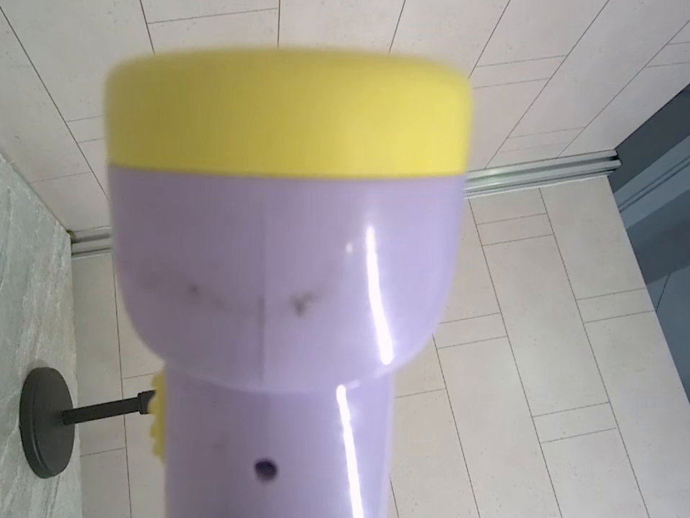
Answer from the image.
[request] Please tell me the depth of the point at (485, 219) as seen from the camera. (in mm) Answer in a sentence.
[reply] The point at (485, 219) appears at a camera distance of 884 millimeters.
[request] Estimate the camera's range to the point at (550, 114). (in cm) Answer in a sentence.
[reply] The z-distance from the camera to the point at (550, 114) is 77.5 centimeters.
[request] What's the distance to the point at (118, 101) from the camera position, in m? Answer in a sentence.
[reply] The camera sees the point at (118, 101) at a depth of 0.060 meters.
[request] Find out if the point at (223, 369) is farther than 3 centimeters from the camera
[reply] yep
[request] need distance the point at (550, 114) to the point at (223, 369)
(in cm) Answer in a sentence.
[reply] The estimated distance from the point at (223, 369) to the point at (550, 114) is 80.6 centimeters.
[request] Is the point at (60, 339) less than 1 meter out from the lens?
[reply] yep
